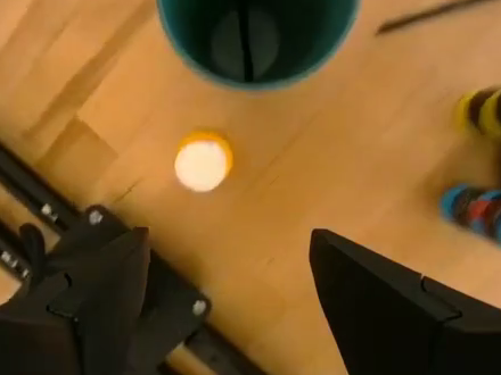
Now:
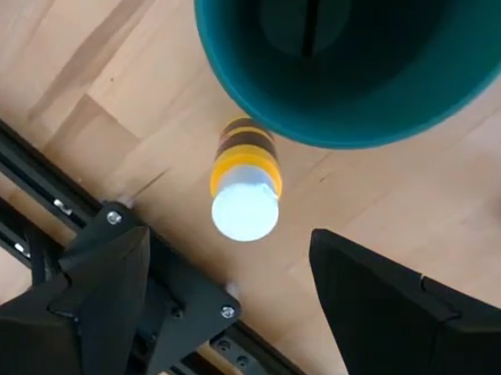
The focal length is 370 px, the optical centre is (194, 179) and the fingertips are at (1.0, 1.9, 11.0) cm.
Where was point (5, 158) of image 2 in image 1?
[3, 171]
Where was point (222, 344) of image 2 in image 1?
[196, 342]
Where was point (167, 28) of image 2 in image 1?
[141, 63]
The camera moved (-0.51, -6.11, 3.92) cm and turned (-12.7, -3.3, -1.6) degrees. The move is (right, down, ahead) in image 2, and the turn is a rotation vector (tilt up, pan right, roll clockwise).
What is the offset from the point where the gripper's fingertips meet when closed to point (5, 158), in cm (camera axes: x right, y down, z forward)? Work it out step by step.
Same point in image 1: (3, 171)
Lens distortion: small
Without the rotation = (3, 171) rotated by (12.7, 3.3, 1.6) degrees = (25, 83)
Shift in y = 83 - 158 = -75 px
Pixels from centre = 83 - 179 = -96 px
Depth = (focal length * move down - pixels from centre * move ahead) / shift = (370 * (-6.11) - (-96) * 3.92) / (-75) = (-2260.7 - (-376.32)) / (-75) = -1884.38 / (-75) = 25.1 cm
Right of the camera ≈ -13.0 cm
Down from the camera ≈ -1.5 cm
From the fingertips = (right, down, depth) - fingertips = (-13.0, -1.5, 25.1) - (1.0, 1.9, 11.0) = (-14.0, -3.4, 14.1) cm
Between the fingers? no
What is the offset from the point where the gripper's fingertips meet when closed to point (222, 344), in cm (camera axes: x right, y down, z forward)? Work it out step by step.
Same point in image 1: (196, 342)
Lens distortion: small
Without the rotation = (196, 342) rotated by (12.7, 3.3, 1.6) degrees = (213, 252)
Shift in y = 252 - 344 = -92 px
Pixels from centre = 252 - 179 = 73 px
Depth = (focal length * move down - pixels from centre * move ahead) / shift = (370 * (-6.11) - 73 * 3.92) / (-92) = (-2260.7 - 286.16) / (-92) = -2546.86 / (-92) = 27.7 cm
Right of the camera = (x - centre x) * depth / focal length = (222 - 194) * 27.7 / 370 = 2.1 cm
Down from the camera = (y - centre y) * depth / focal length = (344 - 179) * 27.7 / 370 = 12.4 cm
From the fingertips = (right, down, depth) - fingertips = (2.1, 12.4, 27.7) - (1.0, 1.9, 11.0) = (1.1, 10.5, 16.7) cm
Between the fingers? no
